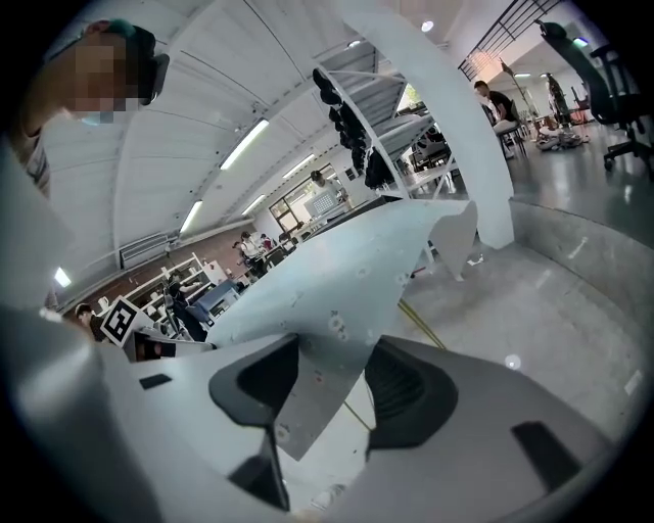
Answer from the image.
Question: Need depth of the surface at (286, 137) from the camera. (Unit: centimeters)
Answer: That's 309.8 cm.

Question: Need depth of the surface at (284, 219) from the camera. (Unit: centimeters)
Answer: That's 503.9 cm.

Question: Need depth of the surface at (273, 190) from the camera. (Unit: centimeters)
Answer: That's 500.1 cm.

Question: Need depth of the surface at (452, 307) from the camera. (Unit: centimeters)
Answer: That's 82.4 cm.

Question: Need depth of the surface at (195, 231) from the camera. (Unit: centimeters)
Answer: That's 416.9 cm.

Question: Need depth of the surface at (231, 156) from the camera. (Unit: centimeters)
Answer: That's 211.0 cm.

